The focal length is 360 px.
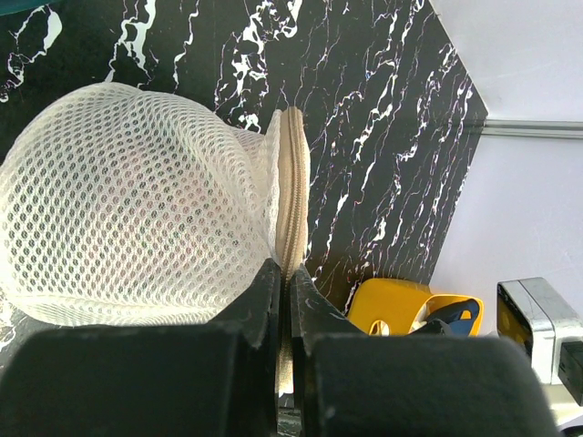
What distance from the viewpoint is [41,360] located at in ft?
0.108

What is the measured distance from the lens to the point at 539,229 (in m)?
0.717

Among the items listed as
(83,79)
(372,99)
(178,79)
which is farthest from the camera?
(372,99)

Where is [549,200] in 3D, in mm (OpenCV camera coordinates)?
(526, -43, 720)

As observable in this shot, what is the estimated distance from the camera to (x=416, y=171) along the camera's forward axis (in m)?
0.631

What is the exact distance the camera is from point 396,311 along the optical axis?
50.6 cm

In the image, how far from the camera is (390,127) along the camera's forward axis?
548 millimetres

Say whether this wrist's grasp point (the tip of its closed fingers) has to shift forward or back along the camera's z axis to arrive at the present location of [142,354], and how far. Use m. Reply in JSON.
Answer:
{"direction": "back", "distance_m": 0.115}

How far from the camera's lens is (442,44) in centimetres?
59.8

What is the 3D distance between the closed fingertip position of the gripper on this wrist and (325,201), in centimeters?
34.0

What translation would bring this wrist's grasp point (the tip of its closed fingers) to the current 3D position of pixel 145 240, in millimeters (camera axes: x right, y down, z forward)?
(-73, -10, 30)

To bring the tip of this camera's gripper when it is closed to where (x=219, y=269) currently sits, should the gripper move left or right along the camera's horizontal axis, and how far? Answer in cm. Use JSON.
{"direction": "left", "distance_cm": 3.6}

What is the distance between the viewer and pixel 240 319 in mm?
85

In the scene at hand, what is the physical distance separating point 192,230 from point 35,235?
0.249 feet

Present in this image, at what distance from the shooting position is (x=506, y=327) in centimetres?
19.3

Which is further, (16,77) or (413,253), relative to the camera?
(413,253)

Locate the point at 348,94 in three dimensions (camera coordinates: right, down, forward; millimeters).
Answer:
(73, -168, 467)

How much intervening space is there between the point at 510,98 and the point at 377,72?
396 mm

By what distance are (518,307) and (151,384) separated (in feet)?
0.618

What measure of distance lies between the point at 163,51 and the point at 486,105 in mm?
720

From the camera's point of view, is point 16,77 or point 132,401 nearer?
point 132,401

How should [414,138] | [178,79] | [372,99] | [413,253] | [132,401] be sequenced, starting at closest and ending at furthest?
1. [132,401]
2. [178,79]
3. [372,99]
4. [414,138]
5. [413,253]

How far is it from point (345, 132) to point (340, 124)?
0.016 meters

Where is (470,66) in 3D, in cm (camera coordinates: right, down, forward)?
(33.5, -29.4, 66.3)

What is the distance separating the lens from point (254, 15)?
35.1 centimetres

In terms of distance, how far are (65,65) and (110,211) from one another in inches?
6.08
